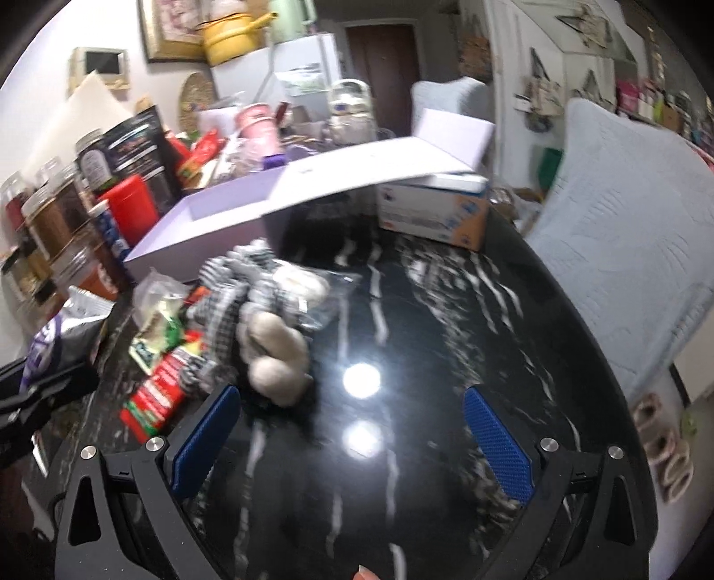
the spot at (387, 120) distance from the spot at (508, 391) (cm) = 404.8
the spot at (207, 383) depth (cm) = 15.6
dist the spot at (361, 245) to the spot at (207, 383) (cm) = 21.3
farther from viewpoint the spot at (361, 245) vs the spot at (508, 391) = spot at (361, 245)
the spot at (194, 126) observed depth (cm) = 57.5
lens-to-spot at (369, 464) distance (cm) = 13.7
closer to viewer the spot at (537, 312) vs the spot at (387, 120) = spot at (537, 312)
the spot at (194, 126) → the spot at (369, 464) length (cm) = 88.0
